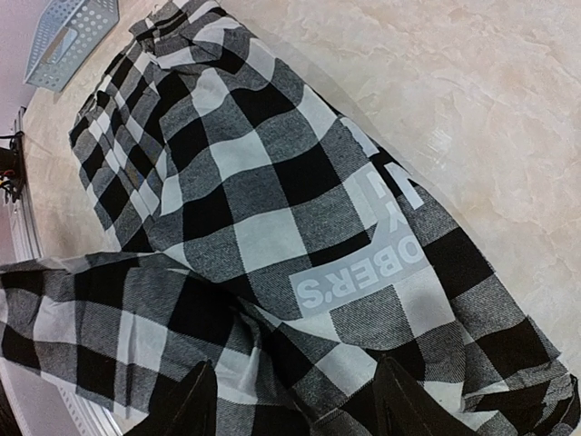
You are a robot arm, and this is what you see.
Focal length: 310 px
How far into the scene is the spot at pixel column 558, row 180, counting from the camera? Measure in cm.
~15.3 cm
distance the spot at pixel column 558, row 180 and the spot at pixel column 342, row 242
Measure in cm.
~15.7 cm
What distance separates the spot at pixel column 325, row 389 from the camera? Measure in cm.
~19.3 cm
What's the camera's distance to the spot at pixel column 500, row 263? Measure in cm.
~16.5 cm
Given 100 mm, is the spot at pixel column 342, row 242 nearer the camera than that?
No
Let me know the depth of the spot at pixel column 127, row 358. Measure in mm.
~192 mm
